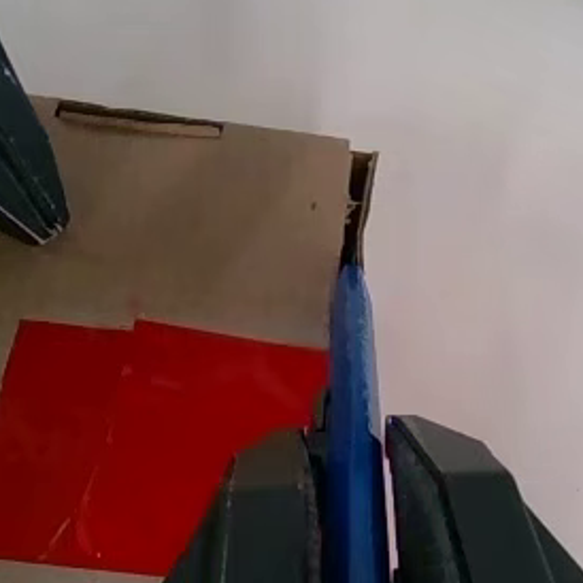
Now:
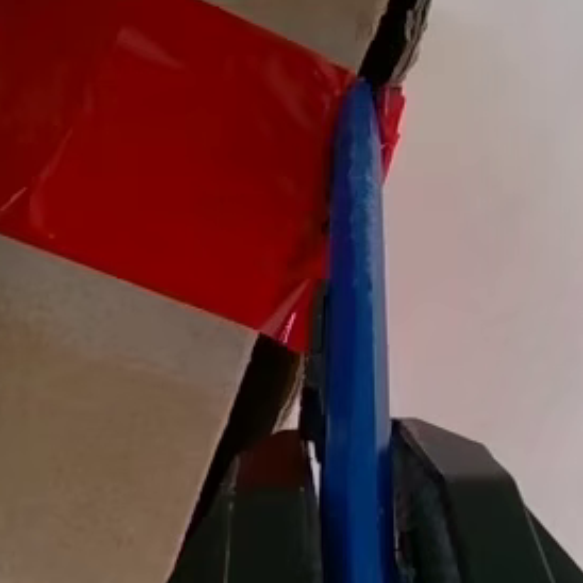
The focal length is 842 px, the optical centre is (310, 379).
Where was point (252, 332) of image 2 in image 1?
out of view
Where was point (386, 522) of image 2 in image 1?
on the gripper
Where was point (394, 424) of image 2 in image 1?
on the gripper
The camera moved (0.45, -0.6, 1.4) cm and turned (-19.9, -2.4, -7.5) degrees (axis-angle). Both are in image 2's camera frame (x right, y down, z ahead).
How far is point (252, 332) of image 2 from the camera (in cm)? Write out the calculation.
Same point in image 1: out of view, so can't triangulate
Estimated depth ≈ 12.0 cm
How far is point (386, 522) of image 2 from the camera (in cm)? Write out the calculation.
Same point in image 1: it moves with the camera, so can't triangulate
Estimated depth ≈ 7.7 cm
